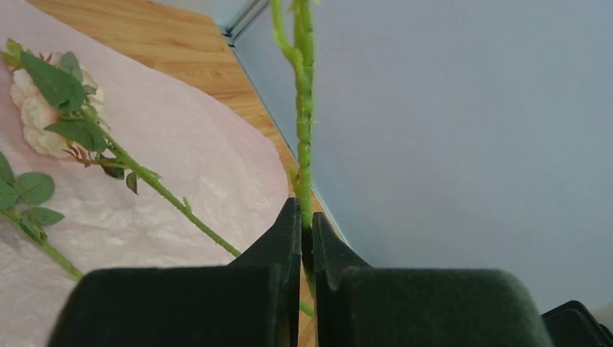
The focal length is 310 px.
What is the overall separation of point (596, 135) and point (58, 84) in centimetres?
75.0

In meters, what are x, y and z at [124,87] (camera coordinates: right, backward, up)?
(-0.262, -0.433, 0.125)

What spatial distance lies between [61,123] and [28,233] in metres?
0.104

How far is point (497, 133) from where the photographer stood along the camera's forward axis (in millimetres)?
581

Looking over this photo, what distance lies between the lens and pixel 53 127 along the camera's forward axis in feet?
0.962

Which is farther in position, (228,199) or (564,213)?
(564,213)

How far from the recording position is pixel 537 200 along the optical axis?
0.578 meters

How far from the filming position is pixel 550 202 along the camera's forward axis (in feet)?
1.868

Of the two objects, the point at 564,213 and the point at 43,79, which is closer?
the point at 43,79

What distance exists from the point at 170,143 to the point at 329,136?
14.96 inches

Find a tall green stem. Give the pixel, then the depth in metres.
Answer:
(303, 108), 0.108 metres

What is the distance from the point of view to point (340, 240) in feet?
0.340

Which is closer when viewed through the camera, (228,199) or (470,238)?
(228,199)

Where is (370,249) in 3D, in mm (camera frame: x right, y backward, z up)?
(142, -757, -177)

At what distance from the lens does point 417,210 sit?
0.684 meters

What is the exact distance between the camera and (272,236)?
0.337 feet

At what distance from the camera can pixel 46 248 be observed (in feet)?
0.927

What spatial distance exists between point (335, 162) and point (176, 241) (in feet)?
1.426
